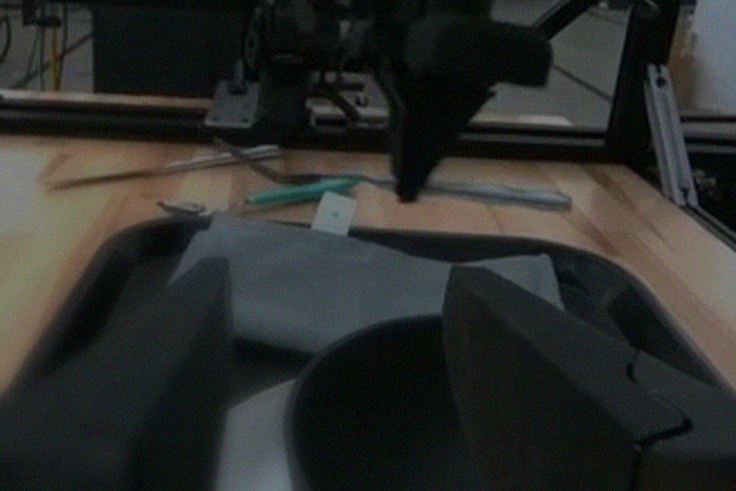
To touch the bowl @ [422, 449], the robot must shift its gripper 2.3 in right, 7.3 in down and 7.0 in forward.
